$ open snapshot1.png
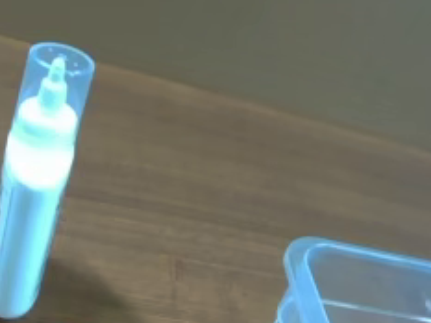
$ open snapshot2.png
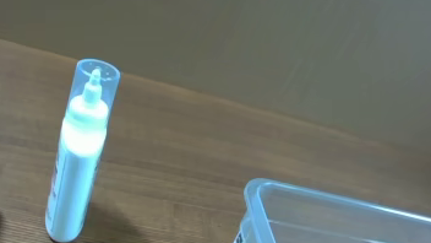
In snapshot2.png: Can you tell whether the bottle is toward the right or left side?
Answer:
Left
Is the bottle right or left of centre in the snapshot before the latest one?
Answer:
Left
